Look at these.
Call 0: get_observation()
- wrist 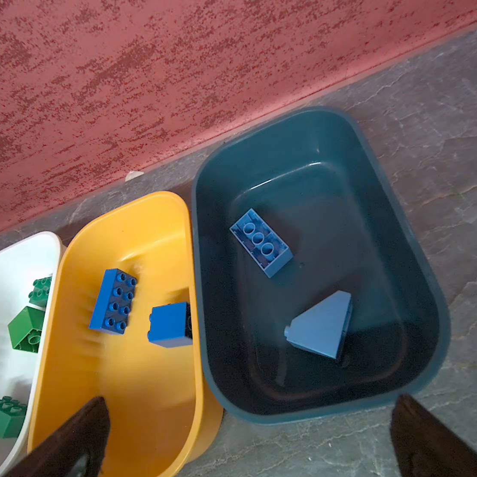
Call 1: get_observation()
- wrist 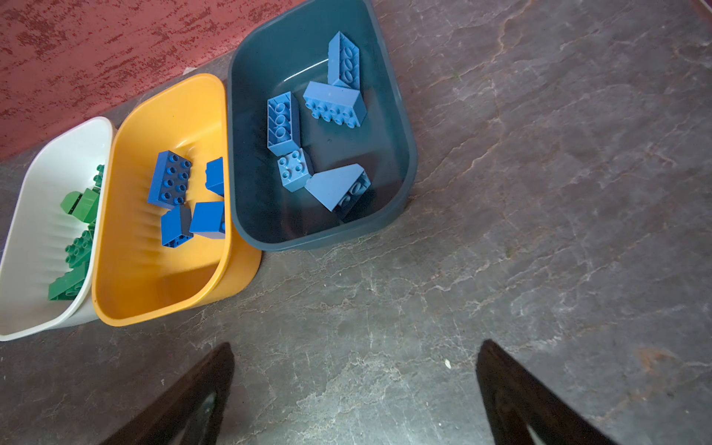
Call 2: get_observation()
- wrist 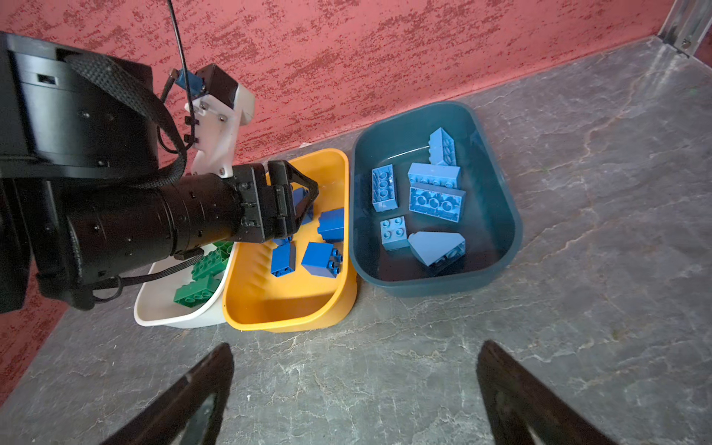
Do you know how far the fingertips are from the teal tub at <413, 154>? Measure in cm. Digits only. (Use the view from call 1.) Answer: 14
